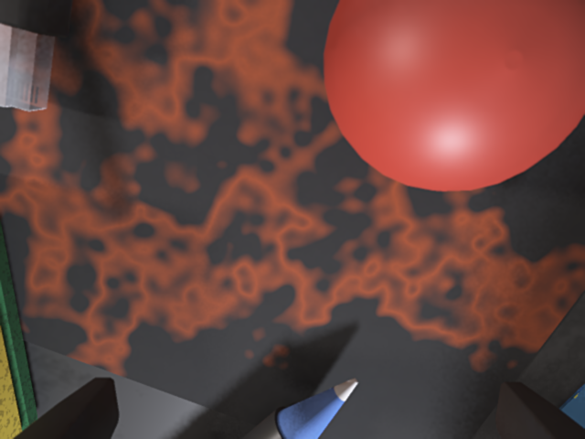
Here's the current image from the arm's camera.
Which object has the greater depth, the plug at pixel (29,49) or the ball at pixel (455,85)?
The plug.
I need the actual distance from the ball at pixel (455,85) to the plug at pixel (29,49), not the on-screen one.
~7.7 centimeters.
How far from the camera would you say the surface at (18,186) is?
~10.2 centimeters.
Measure the surface at (64,192) to the surface at (553,194), straight line.
~11.5 centimeters.
Give me the direct distance from the surface at (399,318) to the surface at (155,191).
~6.9 centimeters.
What's the z-distance of the surface at (64,192) from the camera?
~10.2 centimeters.
Give me the depth of the surface at (357,339).
~11.6 centimeters.
